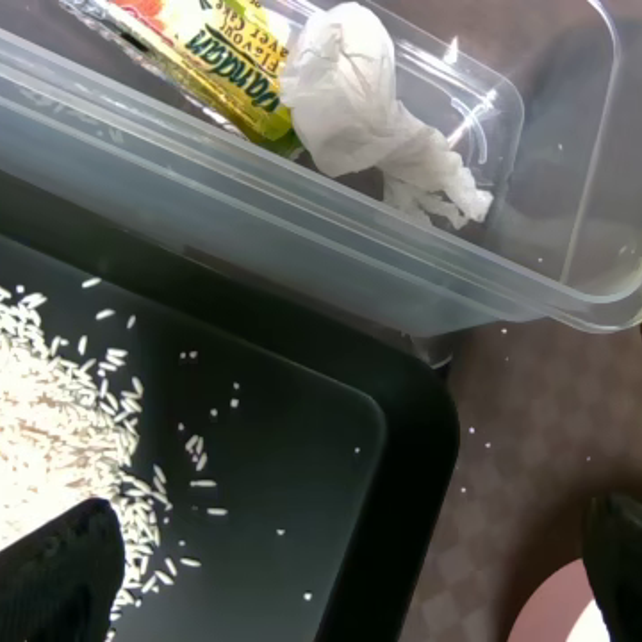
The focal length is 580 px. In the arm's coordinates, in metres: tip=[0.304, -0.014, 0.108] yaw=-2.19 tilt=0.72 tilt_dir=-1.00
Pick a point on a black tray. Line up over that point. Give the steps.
Black tray: pixel (337, 395)
Going straight down, the gripper lands at: (243, 480)
Gap right in the image ≈ 0.033 m
Gap up in the image ≈ 0.031 m
Image right, in the arm's axes = (cos(yaw), sin(yaw)) = (cos(-2.19), sin(-2.19)) = (-0.580, -0.814)
Image up, in the arm's axes = (-sin(yaw), cos(yaw)) = (0.814, -0.580)
Move = gap right × image right + gap up × image up = 0.033 × (-0.580, -0.814) + 0.031 × (0.814, -0.580) = (0.006, -0.045) m
Goal = tip + move = (0.304, -0.014) + (0.006, -0.045) = (0.310, -0.059) m
Length of the move = √(0.006² + (-0.045)²) = 0.045 m
Lined up already (within 0.02 m)? 0.045 ≥ 0.02, so no
